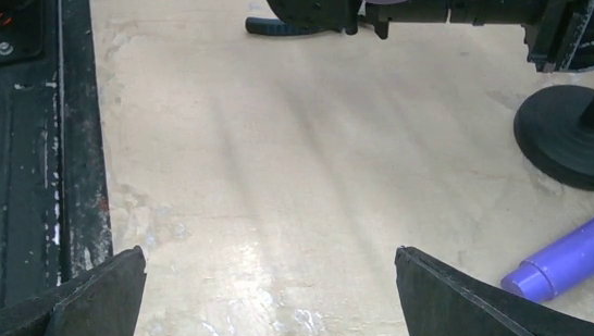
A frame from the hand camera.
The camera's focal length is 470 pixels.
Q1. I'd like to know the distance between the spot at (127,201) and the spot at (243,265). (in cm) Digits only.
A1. 11.3

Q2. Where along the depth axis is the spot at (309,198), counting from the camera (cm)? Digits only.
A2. 39.4

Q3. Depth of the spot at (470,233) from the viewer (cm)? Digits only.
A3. 38.0

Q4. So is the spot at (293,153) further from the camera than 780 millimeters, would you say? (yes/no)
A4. No

